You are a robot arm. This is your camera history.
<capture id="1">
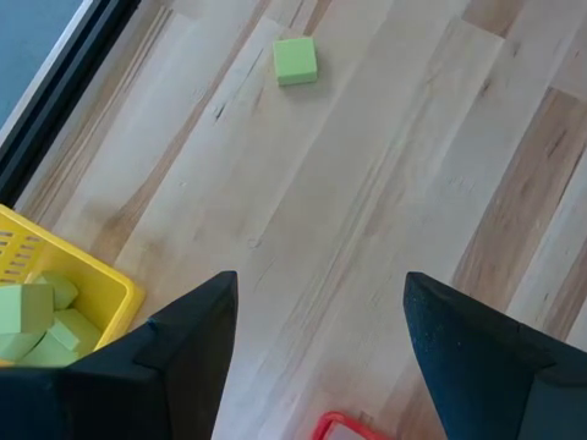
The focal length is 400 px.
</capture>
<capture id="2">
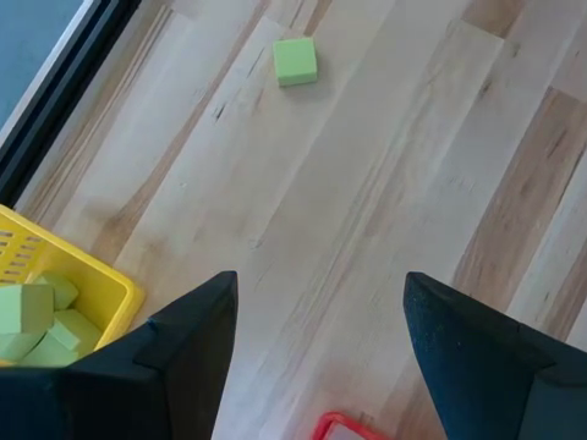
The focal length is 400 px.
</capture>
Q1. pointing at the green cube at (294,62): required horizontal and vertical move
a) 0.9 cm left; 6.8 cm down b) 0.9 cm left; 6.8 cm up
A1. b)

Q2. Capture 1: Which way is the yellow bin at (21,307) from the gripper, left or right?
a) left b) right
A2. a)

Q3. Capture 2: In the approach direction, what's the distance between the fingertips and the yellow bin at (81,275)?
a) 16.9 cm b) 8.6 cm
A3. a)

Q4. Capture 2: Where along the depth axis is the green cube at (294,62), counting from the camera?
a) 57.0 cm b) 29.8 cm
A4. b)

